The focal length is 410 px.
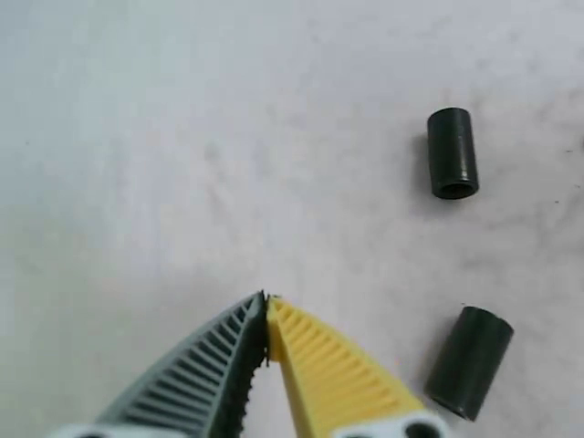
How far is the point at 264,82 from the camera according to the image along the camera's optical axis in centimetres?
19.7

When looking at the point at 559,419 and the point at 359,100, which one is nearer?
the point at 559,419

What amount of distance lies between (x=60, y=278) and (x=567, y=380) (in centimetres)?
19.5

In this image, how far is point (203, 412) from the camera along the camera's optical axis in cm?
8.0

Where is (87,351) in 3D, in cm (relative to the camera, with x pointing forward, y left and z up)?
(15.6, 7.8, -4.9)

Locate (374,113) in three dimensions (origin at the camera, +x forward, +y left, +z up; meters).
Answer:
(0.188, -0.037, 0.049)

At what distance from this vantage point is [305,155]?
18.2cm

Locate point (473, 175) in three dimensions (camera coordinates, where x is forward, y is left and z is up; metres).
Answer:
(0.165, -0.072, 0.018)

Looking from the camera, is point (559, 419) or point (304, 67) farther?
point (304, 67)

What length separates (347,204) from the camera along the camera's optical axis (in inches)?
6.81

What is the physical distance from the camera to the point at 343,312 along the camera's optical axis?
0.157 meters

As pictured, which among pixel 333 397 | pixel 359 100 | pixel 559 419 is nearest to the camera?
pixel 333 397

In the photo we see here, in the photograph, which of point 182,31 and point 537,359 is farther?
point 182,31

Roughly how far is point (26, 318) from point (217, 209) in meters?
0.085

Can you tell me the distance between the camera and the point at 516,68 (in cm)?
19.3

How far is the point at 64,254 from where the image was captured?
6.71 inches

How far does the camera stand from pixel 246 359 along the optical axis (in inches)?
4.04

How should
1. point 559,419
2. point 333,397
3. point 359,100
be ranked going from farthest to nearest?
point 359,100 → point 559,419 → point 333,397

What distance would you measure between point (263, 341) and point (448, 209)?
0.098 m

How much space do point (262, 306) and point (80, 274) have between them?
0.293 feet

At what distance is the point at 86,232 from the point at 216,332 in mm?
99

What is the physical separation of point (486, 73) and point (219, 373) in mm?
180

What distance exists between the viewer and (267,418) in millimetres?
146
